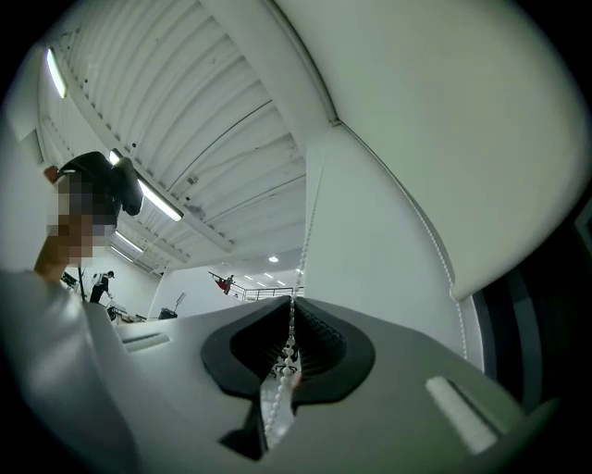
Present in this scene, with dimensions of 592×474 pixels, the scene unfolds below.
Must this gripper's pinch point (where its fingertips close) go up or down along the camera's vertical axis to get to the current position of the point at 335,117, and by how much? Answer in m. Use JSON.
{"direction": "up", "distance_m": 0.681}

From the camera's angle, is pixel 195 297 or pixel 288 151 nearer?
pixel 288 151

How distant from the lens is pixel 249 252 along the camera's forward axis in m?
2.08

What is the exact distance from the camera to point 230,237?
2201mm

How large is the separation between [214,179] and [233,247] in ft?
4.14

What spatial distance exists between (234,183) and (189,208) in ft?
1.79

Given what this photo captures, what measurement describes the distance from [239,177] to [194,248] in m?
2.24

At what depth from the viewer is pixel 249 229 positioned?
2.00 m

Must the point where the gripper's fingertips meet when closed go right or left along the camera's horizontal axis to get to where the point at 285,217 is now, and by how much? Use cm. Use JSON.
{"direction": "left", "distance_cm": 12.2}

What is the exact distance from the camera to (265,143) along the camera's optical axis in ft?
3.52

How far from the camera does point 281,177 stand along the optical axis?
1331 millimetres

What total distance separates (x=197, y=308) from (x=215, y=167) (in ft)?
14.98

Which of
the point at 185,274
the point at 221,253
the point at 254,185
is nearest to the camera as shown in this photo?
the point at 254,185

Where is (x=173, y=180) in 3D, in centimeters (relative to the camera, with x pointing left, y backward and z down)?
(151.6, -135.1, -62.5)

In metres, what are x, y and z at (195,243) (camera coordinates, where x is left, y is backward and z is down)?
(2.019, -2.469, 0.255)

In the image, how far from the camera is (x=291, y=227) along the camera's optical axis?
75.04 inches

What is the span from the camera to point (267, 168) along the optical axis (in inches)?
49.83

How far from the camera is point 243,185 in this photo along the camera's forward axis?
56.03 inches

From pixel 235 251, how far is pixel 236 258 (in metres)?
0.13

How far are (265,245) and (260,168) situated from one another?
1.12 meters

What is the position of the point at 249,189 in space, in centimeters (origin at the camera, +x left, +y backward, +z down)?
(50.7, -145.6, -46.1)

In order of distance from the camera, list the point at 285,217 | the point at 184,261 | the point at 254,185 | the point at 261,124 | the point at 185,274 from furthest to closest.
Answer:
the point at 185,274 → the point at 184,261 → the point at 285,217 → the point at 254,185 → the point at 261,124

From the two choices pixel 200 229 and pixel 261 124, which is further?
pixel 200 229

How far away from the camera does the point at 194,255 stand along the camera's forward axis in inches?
109.23

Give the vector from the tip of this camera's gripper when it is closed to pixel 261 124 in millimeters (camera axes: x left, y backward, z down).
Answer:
(266, -834, -906)

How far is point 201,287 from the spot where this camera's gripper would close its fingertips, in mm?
5223

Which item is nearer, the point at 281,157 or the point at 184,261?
the point at 281,157
